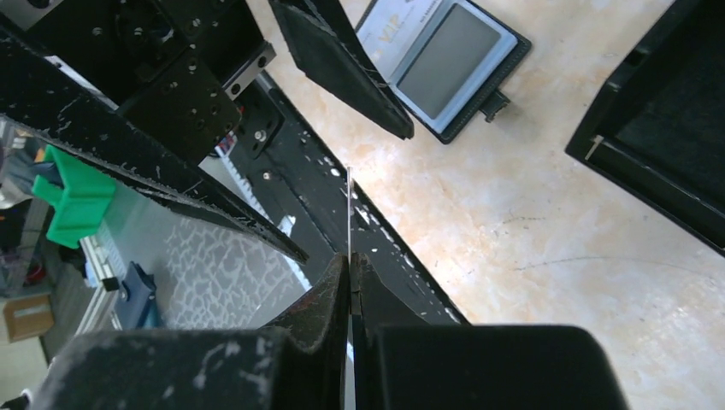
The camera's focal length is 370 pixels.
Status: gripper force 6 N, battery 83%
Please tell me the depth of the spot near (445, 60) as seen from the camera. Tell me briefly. I'd estimate 12.6 inches.
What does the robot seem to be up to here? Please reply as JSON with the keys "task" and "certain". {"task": "possibly picking up the flat item marked VIP, perhaps to put it in the black tray", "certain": false}
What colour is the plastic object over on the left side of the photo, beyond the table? It is bright green.
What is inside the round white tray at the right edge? The tray there is black and straight-sided, and it looks empty.
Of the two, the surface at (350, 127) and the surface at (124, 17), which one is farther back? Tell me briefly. The surface at (350, 127) is further away.
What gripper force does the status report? 6 N
